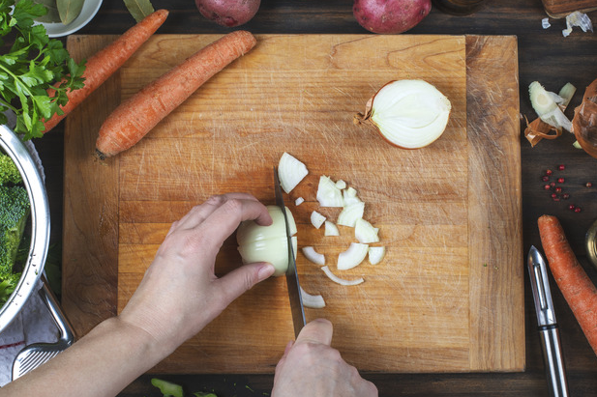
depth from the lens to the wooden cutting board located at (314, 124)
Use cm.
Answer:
59.9 cm
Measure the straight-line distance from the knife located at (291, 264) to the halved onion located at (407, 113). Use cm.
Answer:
16.4 cm
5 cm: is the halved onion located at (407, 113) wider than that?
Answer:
yes
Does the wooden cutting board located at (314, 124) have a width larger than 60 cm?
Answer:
no
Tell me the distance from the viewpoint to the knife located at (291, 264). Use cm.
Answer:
56.5 cm
